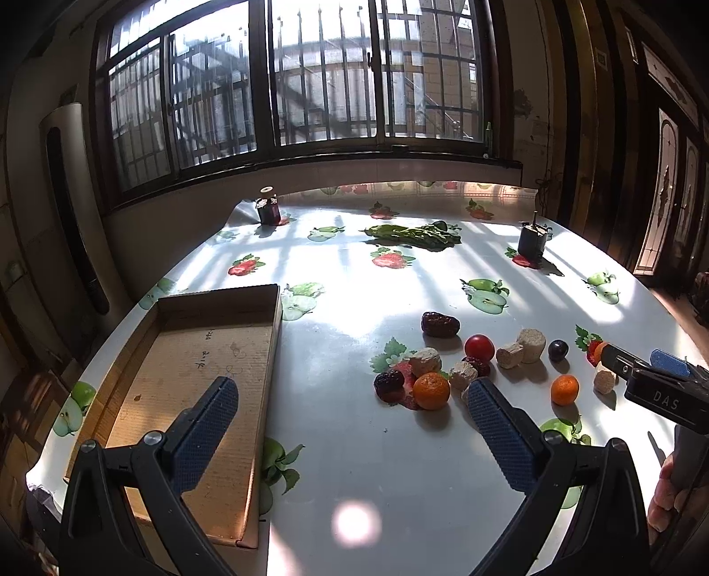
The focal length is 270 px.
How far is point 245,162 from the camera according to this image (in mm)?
1301

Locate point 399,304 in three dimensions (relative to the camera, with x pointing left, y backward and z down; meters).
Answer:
(-0.060, -0.353, 0.007)

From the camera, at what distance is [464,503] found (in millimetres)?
145

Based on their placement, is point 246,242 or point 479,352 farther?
point 246,242

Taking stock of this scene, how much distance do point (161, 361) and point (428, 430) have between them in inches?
12.38

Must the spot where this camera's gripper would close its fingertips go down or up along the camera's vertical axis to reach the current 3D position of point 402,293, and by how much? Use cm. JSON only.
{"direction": "up", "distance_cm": 4.2}

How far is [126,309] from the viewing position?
1.471 metres

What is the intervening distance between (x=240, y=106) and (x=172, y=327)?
1419mm

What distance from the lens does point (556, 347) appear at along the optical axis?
238 mm

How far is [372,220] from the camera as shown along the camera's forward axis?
633 mm

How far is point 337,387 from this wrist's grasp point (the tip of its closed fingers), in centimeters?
13.1

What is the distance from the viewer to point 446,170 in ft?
3.966

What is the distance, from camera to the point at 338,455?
0.628 feet

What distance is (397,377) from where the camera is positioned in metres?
0.239

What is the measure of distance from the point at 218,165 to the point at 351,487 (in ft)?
5.415

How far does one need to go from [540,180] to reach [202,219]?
1.947 metres

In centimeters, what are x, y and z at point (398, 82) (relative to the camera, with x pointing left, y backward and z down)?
(-22.9, -105.9, -110.9)

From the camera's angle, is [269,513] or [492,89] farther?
[492,89]

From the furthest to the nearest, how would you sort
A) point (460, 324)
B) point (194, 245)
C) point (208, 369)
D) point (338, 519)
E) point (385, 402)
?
1. point (194, 245)
2. point (460, 324)
3. point (208, 369)
4. point (385, 402)
5. point (338, 519)

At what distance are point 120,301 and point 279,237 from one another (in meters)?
1.698

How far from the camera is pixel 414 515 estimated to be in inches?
5.66

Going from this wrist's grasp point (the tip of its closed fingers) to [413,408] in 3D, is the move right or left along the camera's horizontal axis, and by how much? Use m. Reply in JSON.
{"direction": "right", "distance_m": 0.053}

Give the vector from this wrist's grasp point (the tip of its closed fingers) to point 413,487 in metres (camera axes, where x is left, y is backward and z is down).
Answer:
(-0.045, -0.033, 0.105)

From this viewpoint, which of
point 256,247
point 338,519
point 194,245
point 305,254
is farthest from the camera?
point 194,245

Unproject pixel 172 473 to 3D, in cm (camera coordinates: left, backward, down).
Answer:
(5.2, -5.3, 5.0)

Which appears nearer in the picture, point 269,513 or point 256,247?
point 269,513

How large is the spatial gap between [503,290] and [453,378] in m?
0.208
